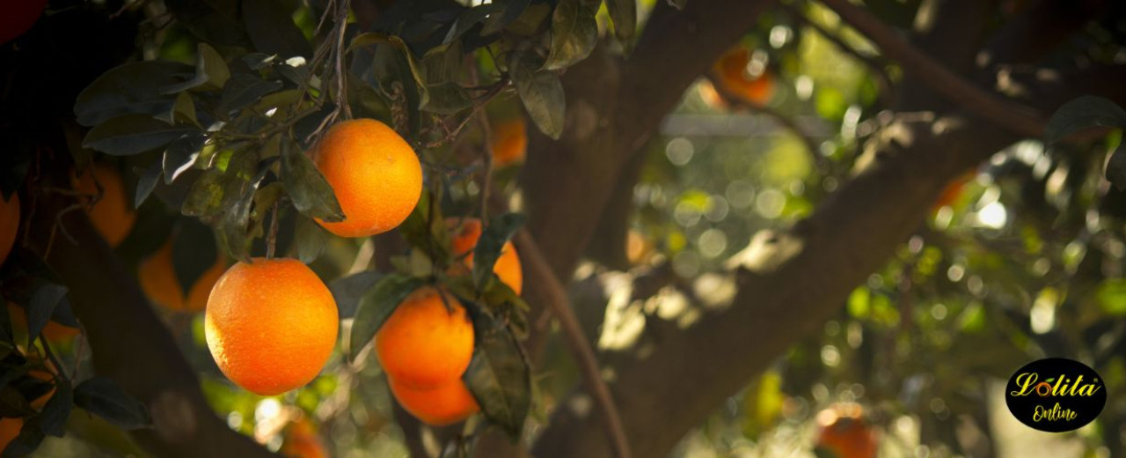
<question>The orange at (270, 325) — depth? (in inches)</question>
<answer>approximately 34.3 inches</answer>
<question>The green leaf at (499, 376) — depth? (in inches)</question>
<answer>approximately 41.5 inches</answer>
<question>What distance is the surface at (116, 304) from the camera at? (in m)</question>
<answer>approximately 1.134 meters</answer>
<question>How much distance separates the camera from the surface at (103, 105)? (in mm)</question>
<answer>approximately 909 millimeters</answer>
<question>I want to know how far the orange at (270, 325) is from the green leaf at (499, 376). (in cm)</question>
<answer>approximately 22.1 centimeters</answer>
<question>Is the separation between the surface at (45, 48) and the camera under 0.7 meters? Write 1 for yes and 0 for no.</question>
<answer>0</answer>
